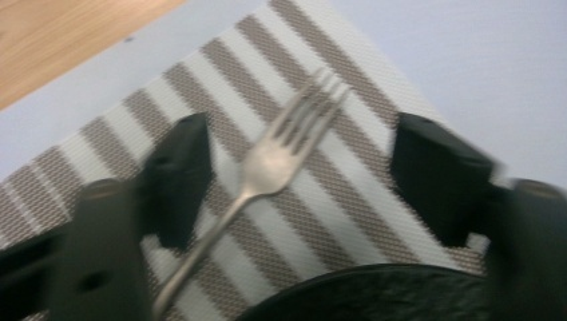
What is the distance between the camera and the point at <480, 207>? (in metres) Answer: ~0.078m
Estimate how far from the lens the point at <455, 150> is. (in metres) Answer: ~0.079m
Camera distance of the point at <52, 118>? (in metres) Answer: ~0.133m
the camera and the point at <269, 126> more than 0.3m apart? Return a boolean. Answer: false
